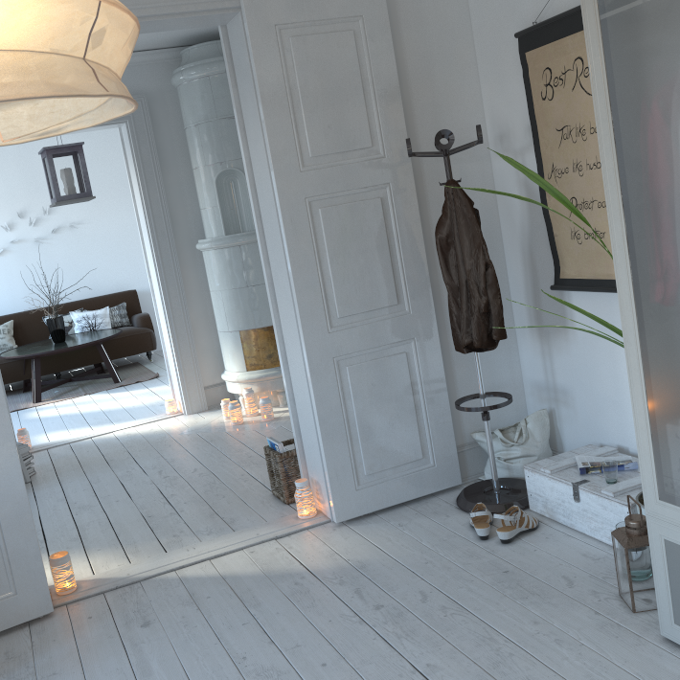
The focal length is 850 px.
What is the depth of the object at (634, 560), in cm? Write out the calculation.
Edges: (628, 495), (641, 611)
True size ≈ 37.7 cm
Size in pixels = √((641 − 628)² + (611 − 495)²) = 117 px
Distance from the camera = focal length × true size / size in pixels = 850 × 37.7 / 117 = 273.9 cm
